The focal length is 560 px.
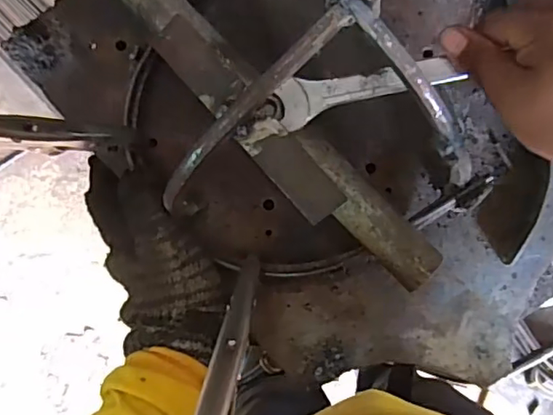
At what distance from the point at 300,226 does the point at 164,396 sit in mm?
142

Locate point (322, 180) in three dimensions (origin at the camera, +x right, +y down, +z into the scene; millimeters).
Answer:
(27, -16, 317)

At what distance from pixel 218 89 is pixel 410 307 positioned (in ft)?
0.683

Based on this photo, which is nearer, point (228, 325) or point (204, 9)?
point (228, 325)

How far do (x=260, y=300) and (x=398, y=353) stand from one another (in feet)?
0.346

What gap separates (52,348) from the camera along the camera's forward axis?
1363 millimetres

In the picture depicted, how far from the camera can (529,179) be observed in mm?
397

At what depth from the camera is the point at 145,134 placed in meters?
0.423

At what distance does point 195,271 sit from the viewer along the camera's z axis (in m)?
0.384

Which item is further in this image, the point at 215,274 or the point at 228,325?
the point at 215,274

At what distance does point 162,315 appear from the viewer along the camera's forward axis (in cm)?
39.1

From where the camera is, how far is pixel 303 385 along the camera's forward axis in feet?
1.347

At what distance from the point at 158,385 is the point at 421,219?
202 millimetres

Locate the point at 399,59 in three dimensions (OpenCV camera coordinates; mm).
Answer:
(67, -80, 295)

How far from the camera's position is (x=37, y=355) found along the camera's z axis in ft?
4.461

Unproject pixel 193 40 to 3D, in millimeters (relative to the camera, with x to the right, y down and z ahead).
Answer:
(-46, -96, 319)

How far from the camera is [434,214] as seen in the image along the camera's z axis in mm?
387

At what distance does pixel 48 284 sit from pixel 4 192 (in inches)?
9.10

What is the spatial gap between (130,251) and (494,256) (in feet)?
0.835

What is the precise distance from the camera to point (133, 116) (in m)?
0.414
